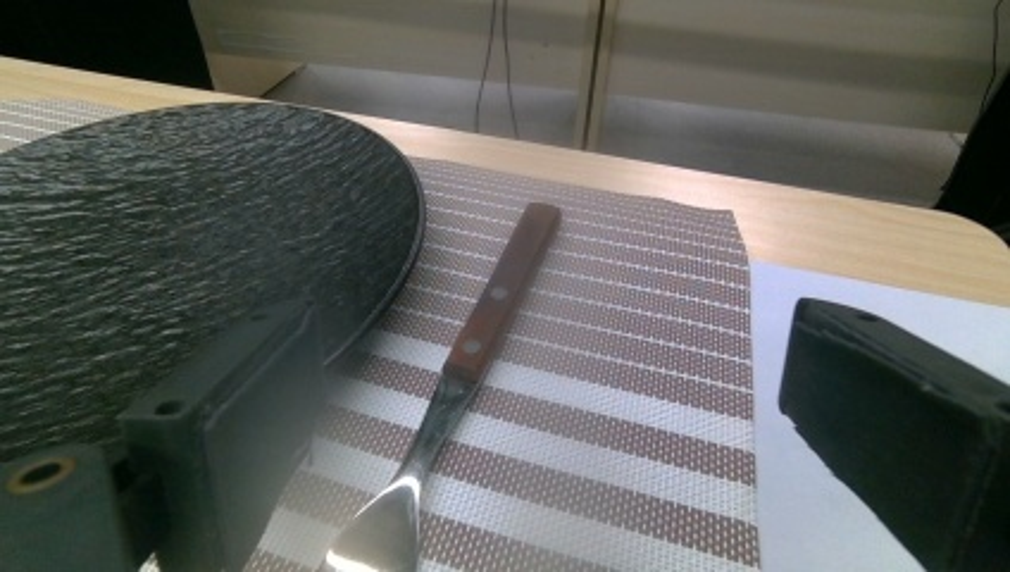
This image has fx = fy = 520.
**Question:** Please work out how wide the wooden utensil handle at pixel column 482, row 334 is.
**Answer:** Roughly 1.4 centimeters.

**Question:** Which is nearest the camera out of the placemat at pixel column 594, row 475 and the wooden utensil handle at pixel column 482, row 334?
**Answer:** The placemat.

